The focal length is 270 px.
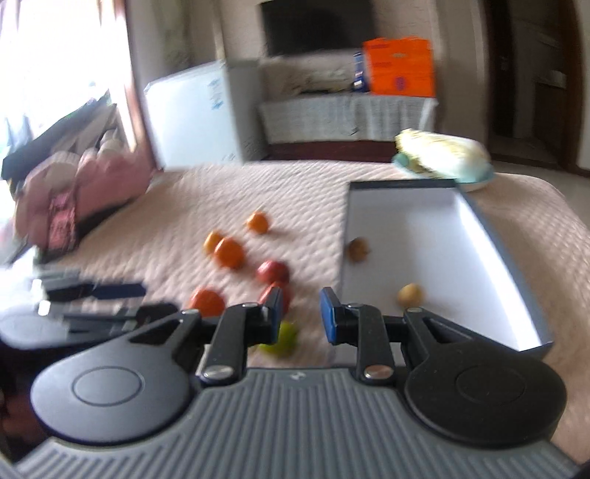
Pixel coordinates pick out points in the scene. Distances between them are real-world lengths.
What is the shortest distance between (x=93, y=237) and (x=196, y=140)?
1.71m

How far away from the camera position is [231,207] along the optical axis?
0.48m

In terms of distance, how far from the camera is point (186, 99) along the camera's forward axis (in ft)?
5.85

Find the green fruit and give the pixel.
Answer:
[284, 337]

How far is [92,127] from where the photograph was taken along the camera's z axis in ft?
3.31

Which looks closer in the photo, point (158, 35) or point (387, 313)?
point (387, 313)

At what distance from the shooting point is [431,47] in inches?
60.51

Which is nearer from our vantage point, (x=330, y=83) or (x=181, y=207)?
(x=181, y=207)

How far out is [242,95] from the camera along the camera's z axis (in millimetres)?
1827

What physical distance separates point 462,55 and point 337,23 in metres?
0.98

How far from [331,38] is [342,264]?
82.39 inches

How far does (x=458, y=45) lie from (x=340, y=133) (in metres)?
1.20

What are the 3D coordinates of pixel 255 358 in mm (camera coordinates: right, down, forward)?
(-38, 115, 216)

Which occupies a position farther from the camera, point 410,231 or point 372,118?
point 372,118

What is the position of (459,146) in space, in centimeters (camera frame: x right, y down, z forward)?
(28.1, -14.0, 40.8)

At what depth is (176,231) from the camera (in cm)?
43.2

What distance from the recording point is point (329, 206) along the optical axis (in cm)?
44.1

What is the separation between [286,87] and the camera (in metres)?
2.14
